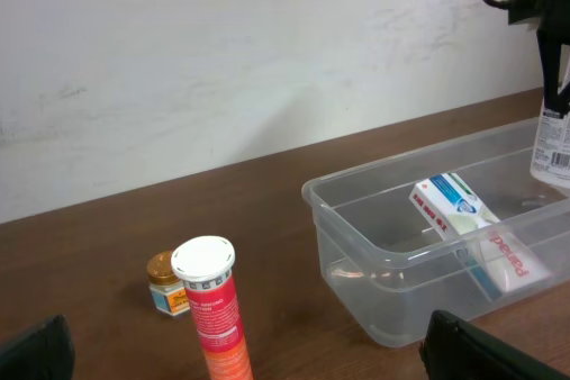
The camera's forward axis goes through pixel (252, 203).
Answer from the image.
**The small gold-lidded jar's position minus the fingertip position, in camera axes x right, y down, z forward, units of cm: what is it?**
-7.6, 4.2, 23.6

